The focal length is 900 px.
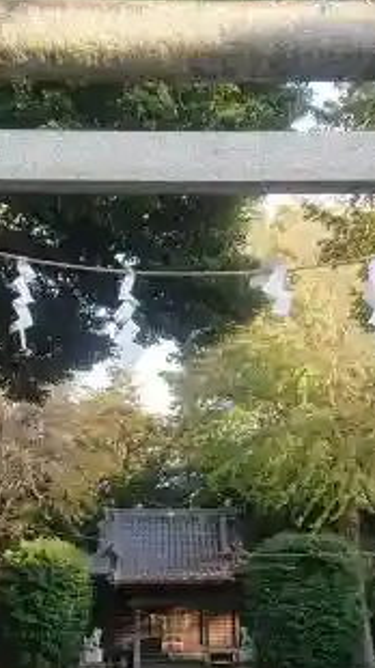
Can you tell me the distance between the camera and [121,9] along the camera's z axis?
5000 mm

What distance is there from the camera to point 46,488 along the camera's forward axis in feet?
80.6

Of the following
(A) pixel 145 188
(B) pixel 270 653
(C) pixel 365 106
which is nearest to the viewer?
(A) pixel 145 188

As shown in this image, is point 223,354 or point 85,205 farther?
point 223,354

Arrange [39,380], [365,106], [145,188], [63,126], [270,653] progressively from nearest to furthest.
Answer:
[145,188]
[63,126]
[365,106]
[39,380]
[270,653]

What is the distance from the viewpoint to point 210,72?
17.0 ft

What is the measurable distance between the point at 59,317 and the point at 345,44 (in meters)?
7.58

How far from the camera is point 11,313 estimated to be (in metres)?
11.3

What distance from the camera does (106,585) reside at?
2591 centimetres

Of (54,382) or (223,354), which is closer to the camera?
(54,382)

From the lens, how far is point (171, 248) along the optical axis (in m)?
10.7

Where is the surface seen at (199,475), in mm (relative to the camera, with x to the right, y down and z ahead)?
(385, 4626, 29227)

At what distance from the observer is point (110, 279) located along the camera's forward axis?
38.2 ft

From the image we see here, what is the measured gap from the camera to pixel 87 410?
2524 centimetres

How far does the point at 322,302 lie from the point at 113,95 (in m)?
13.4

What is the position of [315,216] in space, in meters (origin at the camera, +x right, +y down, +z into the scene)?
(1.71, -1.56, 12.19)

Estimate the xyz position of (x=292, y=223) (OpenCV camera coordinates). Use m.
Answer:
(2.66, -2.80, 23.18)

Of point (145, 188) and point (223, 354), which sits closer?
point (145, 188)

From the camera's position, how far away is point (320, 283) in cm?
2211

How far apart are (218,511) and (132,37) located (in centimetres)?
2202

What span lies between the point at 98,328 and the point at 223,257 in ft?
7.33

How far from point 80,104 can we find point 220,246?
8.59ft

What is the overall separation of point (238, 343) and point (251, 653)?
7.70 meters
